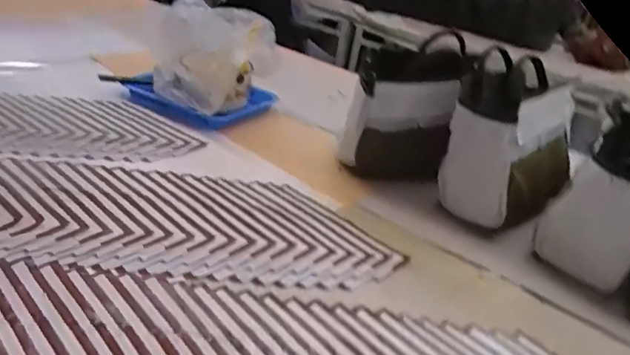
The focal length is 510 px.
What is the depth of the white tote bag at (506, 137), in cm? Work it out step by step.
Edges: (498, 45), (498, 228)
Physical size ≈ 28.4 cm
Size in the image = 228 - 45 = 183 px
Depth = focal length × physical size / size in the image = 510 × 28.4 / 183 = 79.1 cm
